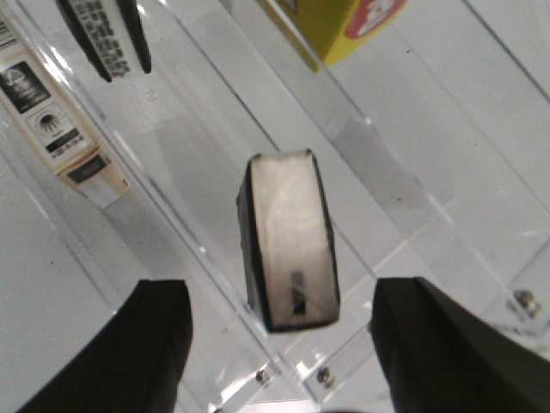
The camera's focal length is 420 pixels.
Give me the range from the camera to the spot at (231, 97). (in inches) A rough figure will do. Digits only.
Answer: 12
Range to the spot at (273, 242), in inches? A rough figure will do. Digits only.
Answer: 5
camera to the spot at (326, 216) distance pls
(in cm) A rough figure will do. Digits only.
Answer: 14
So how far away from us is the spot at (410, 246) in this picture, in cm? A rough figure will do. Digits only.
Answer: 30
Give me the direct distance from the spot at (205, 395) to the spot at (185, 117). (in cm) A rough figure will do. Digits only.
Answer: 18
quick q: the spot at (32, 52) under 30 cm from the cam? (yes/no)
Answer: yes
